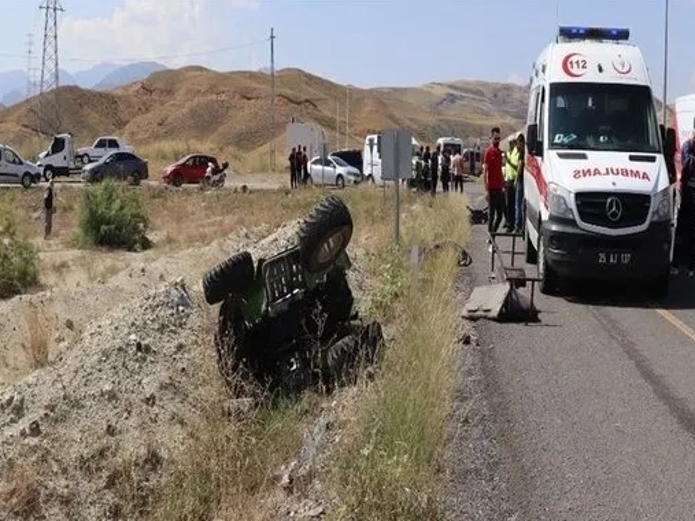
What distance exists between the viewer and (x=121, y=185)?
113 feet

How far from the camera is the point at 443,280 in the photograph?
42.4 ft

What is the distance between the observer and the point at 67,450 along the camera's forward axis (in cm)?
905

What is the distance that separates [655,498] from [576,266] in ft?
22.2

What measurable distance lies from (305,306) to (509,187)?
437 inches

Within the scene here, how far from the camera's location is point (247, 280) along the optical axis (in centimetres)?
950

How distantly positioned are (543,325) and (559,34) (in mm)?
6033

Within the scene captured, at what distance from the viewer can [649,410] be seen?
774 cm

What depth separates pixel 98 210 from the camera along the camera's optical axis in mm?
30678

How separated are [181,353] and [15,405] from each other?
2031mm

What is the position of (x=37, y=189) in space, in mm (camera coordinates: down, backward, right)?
(-3124, -45718, -13702)

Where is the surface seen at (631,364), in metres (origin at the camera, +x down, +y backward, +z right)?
(0.96, -9.37, 2.62)

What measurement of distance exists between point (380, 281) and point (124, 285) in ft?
24.1

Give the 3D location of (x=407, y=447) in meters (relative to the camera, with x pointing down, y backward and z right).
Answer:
(1.13, -6.14, 0.36)

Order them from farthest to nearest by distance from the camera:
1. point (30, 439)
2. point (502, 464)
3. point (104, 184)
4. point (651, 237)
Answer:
1. point (104, 184)
2. point (651, 237)
3. point (30, 439)
4. point (502, 464)

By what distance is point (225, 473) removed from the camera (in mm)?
7414

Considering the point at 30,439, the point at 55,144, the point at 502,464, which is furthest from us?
the point at 55,144

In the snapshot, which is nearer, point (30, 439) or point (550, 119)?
point (30, 439)

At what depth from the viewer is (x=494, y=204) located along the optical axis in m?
20.5

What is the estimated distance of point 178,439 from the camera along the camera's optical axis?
8934 mm

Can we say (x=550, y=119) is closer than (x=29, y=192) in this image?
Yes

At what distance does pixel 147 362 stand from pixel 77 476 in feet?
8.37

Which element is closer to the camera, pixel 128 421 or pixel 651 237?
pixel 128 421
